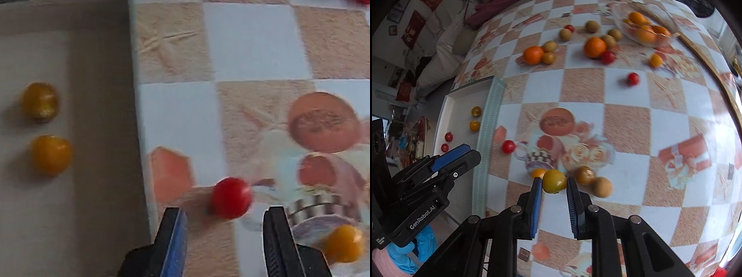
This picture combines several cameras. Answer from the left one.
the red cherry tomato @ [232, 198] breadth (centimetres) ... 2.0
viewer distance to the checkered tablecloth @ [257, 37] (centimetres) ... 24.5
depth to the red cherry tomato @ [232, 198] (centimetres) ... 18.4
